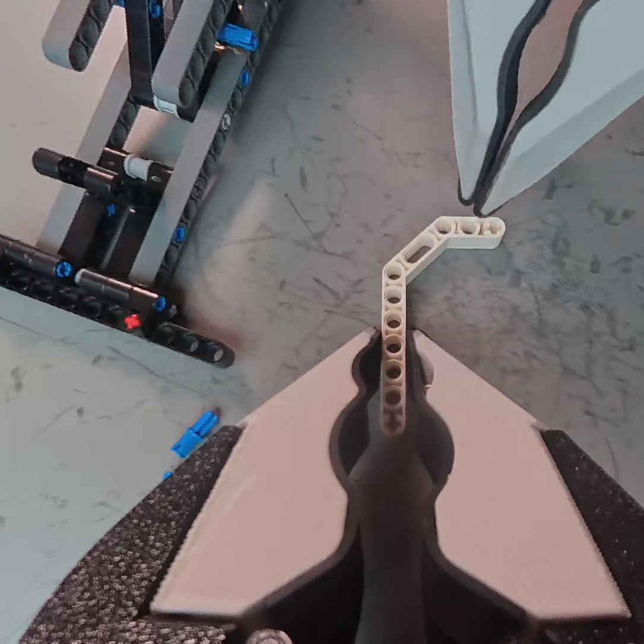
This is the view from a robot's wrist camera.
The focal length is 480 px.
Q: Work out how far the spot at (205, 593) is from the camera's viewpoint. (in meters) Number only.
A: 0.065
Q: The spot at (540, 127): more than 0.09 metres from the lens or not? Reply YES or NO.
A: YES
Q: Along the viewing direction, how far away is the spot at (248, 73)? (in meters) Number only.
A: 0.178
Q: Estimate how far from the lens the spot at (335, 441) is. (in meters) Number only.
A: 0.091
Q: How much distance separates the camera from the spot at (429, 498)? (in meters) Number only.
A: 0.134
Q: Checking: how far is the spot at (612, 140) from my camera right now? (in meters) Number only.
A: 0.167
